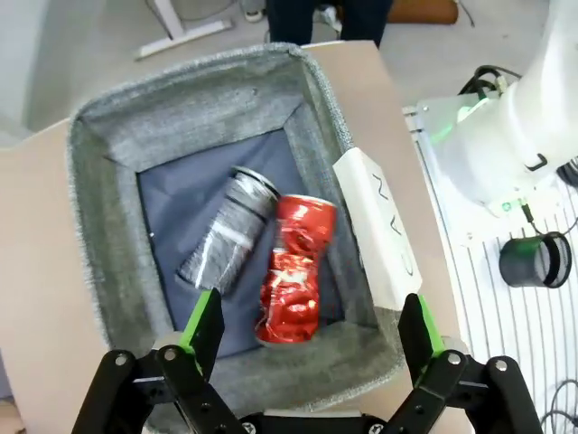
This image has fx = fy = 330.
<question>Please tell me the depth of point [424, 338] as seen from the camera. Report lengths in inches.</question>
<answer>4.2 in</answer>
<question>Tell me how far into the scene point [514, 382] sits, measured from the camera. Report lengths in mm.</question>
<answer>76 mm</answer>
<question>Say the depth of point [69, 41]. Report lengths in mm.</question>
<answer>1381 mm</answer>
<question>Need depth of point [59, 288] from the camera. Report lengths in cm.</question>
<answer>31.7 cm</answer>
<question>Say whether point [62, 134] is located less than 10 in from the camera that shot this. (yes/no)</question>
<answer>no</answer>
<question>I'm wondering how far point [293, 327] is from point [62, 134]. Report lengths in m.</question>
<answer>0.373 m</answer>
